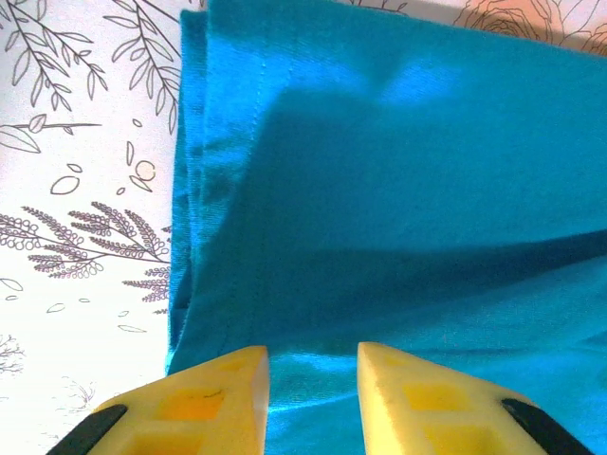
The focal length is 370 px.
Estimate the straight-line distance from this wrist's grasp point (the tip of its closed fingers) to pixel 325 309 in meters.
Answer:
0.037

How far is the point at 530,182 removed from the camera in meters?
0.128

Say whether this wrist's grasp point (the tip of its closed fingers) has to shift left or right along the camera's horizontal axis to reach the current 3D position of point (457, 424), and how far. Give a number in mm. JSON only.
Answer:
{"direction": "right", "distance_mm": 22}

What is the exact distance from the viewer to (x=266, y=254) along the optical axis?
121 mm

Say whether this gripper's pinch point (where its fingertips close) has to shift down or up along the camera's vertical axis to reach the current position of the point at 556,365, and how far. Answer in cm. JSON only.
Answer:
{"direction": "down", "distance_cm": 2.4}

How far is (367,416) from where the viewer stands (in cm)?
8.1

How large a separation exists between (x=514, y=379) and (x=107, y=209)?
0.551ft

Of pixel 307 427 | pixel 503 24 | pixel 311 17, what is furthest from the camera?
pixel 307 427

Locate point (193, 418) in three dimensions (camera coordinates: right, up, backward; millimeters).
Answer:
(-19, -32, -62)

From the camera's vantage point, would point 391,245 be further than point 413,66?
Yes

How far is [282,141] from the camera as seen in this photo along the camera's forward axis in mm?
111

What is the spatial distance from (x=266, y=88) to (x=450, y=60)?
54mm

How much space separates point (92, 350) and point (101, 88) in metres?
0.084

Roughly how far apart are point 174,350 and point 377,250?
7.6 centimetres

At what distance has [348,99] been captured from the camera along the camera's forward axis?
0.108 m

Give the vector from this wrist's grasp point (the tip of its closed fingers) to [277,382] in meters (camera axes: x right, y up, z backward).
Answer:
(-0.012, -0.020, -0.035)

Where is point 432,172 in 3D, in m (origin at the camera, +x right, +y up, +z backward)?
(0.041, 0.018, -0.122)

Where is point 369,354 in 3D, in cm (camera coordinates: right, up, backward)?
(1.4, -2.8, -8.3)

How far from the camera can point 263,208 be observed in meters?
0.116

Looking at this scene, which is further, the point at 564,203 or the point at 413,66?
the point at 564,203

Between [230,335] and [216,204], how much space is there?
0.148 ft

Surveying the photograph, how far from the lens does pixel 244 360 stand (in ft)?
0.267

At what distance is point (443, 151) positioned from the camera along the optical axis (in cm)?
12.0

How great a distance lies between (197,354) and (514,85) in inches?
5.25

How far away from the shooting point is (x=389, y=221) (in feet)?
0.410

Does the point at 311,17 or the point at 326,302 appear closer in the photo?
the point at 311,17

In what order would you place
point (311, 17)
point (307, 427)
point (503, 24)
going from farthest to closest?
point (307, 427), point (503, 24), point (311, 17)
